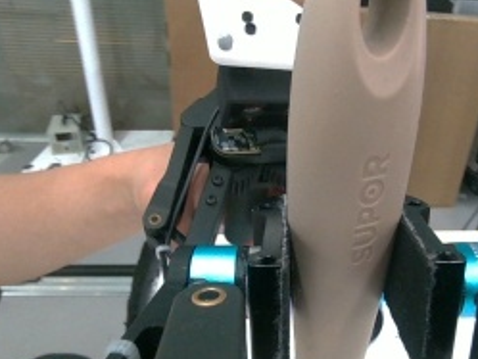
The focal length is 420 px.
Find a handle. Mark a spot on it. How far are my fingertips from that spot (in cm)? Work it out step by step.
Where the fingertips would meet: pixel (326, 237), depth ≈ 11.2 cm
Handle: pixel (358, 83), depth ≈ 6.7 cm
Ahead = object depth − fingertip depth = 6.7 − 11.2 = -4.5 cm
Right of the fingertips ≈ 0.2 cm
Down from the fingertips ≈ -2.7 cm
Straight-line distance = √(ahead² + right² + down²) = √((-4.5)² + 0.2² + (-2.7)²) = 5.3 cm
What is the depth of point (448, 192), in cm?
203.4
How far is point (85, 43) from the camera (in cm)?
180.0
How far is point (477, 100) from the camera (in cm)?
181.2
